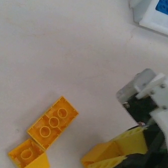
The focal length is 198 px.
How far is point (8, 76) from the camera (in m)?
0.247
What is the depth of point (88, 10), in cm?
32.4
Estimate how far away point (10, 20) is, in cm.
26.4
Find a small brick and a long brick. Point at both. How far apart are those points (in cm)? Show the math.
Small brick: pixel (28, 160), depth ≈ 21.4 cm
Long brick: pixel (53, 121), depth ≈ 23.9 cm
Gap across the image ≈ 4.8 cm
Depth gap = 23.9 - 21.4 = 2.5 cm
Distance = √(gap across the image² + depth gap²) = √(4.8² + 2.5²) = 5.4 cm
